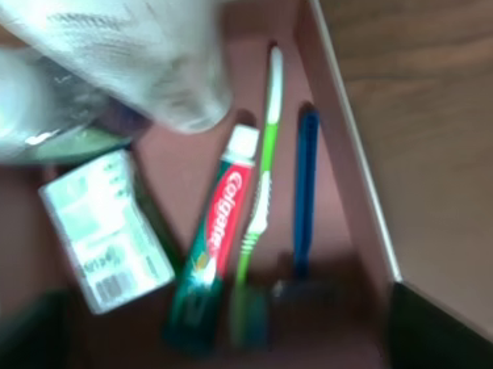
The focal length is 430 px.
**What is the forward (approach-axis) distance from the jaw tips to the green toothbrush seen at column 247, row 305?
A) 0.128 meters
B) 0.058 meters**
A

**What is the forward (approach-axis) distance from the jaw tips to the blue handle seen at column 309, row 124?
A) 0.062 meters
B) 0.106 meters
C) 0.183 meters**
C

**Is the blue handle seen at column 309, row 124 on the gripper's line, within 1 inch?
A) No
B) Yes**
A

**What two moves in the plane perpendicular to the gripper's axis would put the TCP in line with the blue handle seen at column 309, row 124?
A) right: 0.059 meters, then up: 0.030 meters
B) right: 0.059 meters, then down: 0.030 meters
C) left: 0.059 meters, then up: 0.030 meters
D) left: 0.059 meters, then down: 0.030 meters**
B

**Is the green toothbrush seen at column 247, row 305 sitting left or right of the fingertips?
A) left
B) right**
B

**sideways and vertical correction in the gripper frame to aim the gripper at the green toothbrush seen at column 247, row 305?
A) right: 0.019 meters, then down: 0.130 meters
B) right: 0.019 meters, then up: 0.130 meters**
A

